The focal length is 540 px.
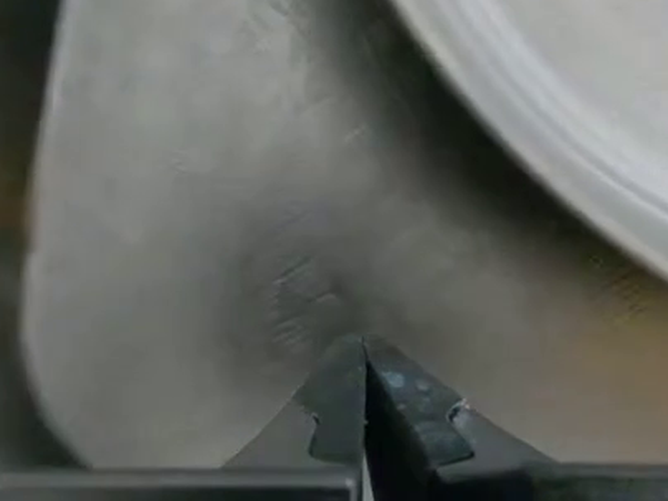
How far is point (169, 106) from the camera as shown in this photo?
11.5cm

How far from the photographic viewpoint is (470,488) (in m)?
0.054

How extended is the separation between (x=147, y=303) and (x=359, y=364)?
2.20 inches

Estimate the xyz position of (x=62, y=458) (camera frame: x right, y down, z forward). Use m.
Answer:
(-0.063, 0.048, 0.119)

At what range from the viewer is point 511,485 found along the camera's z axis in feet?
0.150

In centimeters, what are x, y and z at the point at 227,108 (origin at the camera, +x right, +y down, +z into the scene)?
(-2.3, -3.0, 11.5)

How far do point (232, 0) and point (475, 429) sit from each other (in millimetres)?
95

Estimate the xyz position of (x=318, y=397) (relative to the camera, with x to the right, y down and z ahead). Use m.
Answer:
(-0.002, 0.021, 0.075)

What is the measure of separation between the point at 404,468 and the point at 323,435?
0.016 meters

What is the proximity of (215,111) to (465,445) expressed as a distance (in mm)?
85

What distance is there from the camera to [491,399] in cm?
12.5

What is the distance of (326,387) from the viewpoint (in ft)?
0.259

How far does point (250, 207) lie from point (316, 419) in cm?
6.1

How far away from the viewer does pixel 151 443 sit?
0.122 meters

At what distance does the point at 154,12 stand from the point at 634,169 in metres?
0.109

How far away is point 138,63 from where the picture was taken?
113 millimetres

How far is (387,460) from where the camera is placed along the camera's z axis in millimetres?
82

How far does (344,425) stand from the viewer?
0.067m
